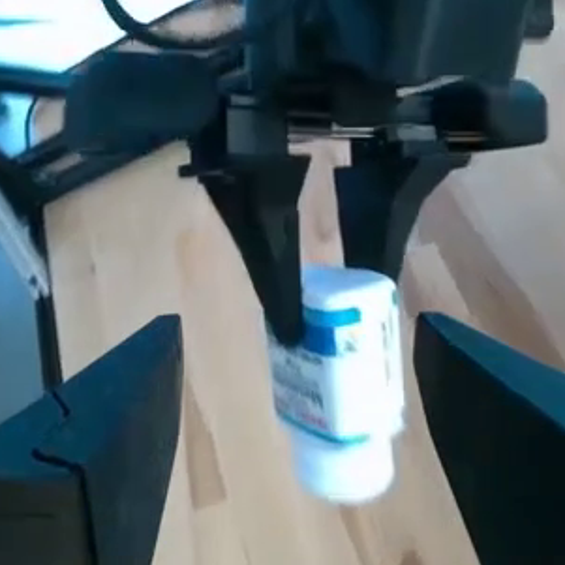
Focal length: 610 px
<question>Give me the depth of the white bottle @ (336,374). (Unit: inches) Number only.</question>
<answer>8.9</answer>
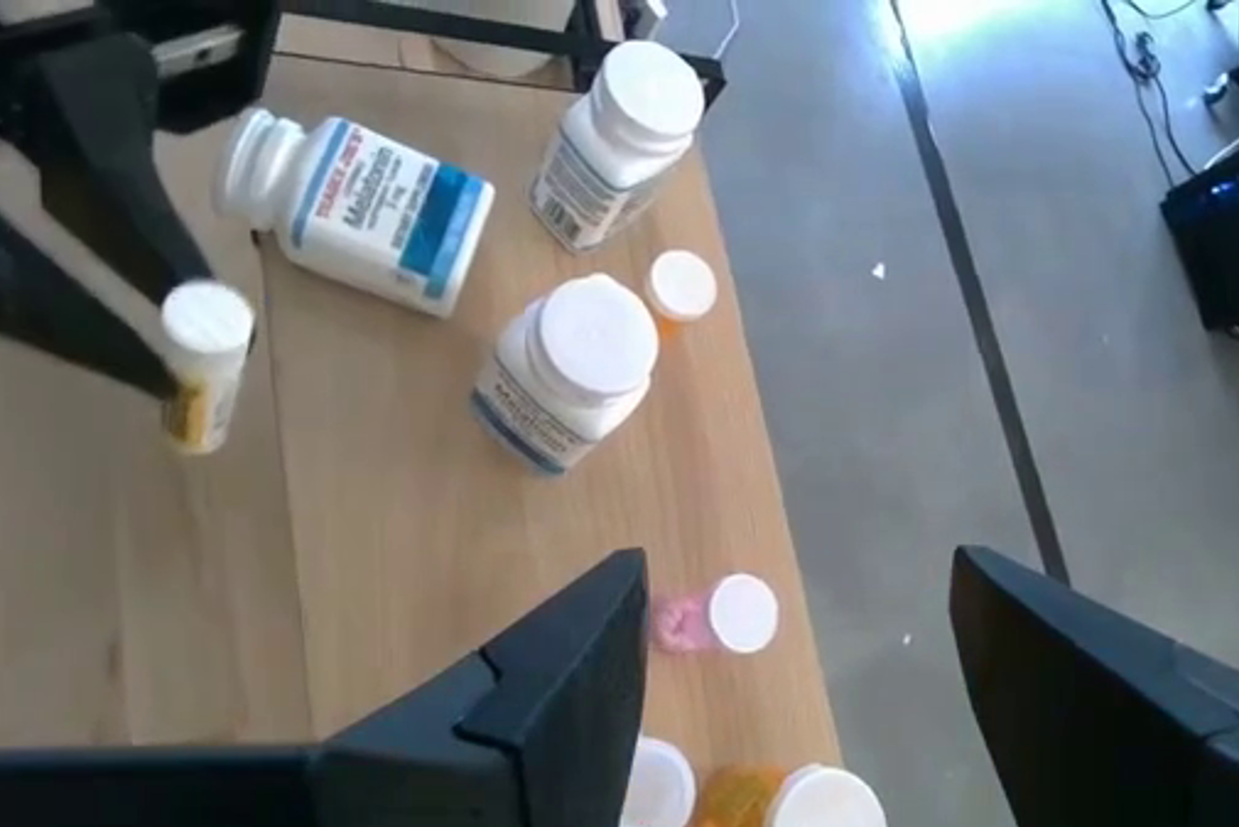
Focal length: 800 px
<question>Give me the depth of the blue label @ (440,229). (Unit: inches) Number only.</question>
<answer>10.9</answer>
